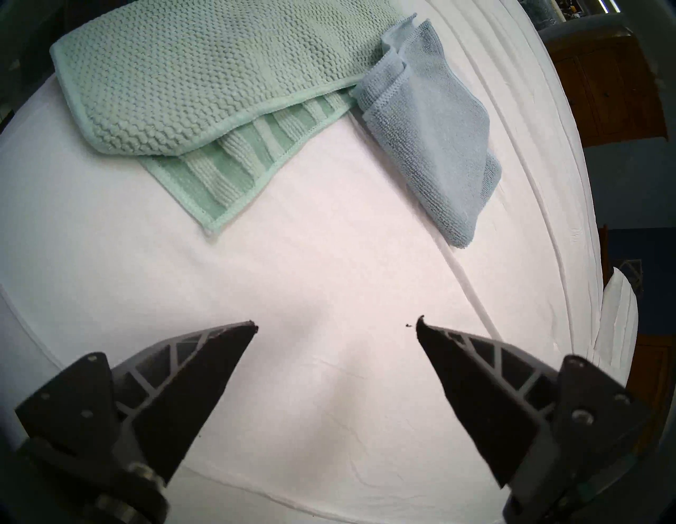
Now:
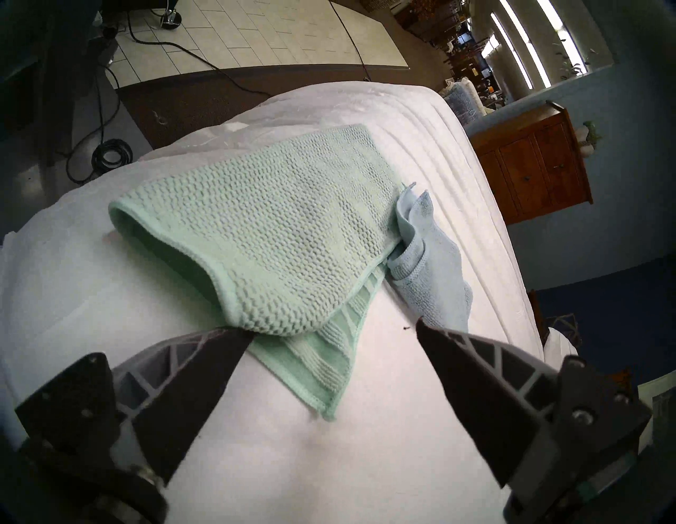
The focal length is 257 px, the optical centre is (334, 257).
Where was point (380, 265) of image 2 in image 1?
[343, 94]
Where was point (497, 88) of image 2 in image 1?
[579, 8]
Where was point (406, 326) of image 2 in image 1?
[372, 171]
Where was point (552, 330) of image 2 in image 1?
[616, 271]
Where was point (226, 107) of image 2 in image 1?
hidden
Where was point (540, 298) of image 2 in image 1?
[611, 237]
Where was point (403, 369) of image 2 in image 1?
[358, 220]
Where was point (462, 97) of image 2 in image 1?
[541, 4]
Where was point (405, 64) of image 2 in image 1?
out of view
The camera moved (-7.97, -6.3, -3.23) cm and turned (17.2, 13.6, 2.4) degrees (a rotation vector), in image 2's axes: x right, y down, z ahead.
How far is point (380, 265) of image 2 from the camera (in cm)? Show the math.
Match in image 1: (343, 94)
Lens distortion: too large to triangulate
Depth by eye ≈ 21.9 cm
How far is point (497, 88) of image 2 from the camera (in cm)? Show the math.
Match in image 1: (579, 8)
Lens distortion: too large to triangulate
Depth by eye ≈ 446.8 cm
